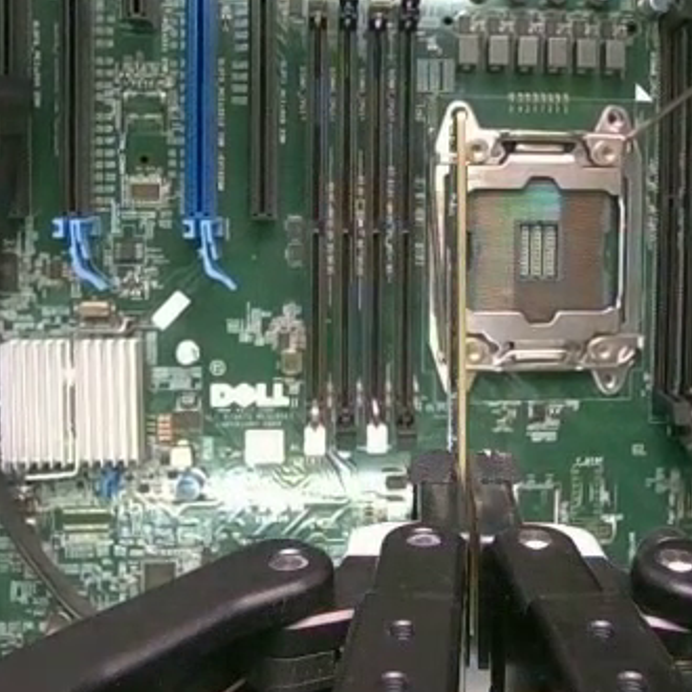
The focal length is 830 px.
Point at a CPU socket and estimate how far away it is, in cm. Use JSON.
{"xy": [552, 200], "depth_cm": 29.1}
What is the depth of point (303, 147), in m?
0.284
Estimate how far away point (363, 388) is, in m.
0.286
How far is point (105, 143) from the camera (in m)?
0.277
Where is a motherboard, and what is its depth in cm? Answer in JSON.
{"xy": [319, 70], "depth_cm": 28.2}
